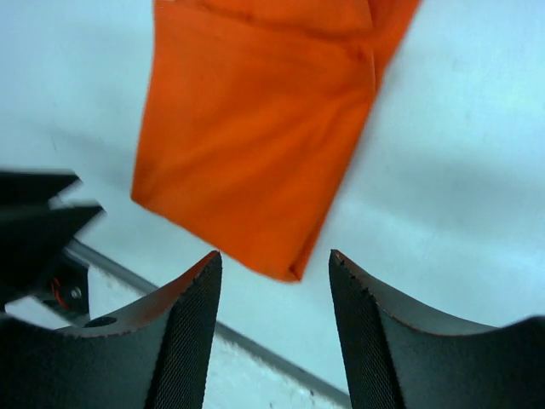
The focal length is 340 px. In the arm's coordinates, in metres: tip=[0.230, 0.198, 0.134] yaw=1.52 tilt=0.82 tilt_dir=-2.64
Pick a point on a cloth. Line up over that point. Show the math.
Cloth: at (264, 85)
Going straight down, the gripper lands at: (357, 205)
Gap right in the picture ≈ -0.071 m
Gap up in the picture ≈ 0.089 m
Picture right, in the arm's axes = (cos(yaw), sin(yaw)) = (cos(1.52), sin(1.52)) = (0.051, 0.999)
Picture up, in the arm's axes = (-sin(yaw), cos(yaw)) = (-0.999, 0.051)
Move = gap right × picture right + gap up × picture up = -0.071 × (0.051, 0.999) + 0.089 × (-0.999, 0.051) = (-0.093, -0.066) m
New position = tip + move = (0.230, 0.198) + (-0.093, -0.066) = (0.137, 0.132) m
Distance to move = √((-0.093)² + (-0.066)²) = 0.114 m
Lined up before the move (within 0.02 m)? 0.114 ≥ 0.02, so no
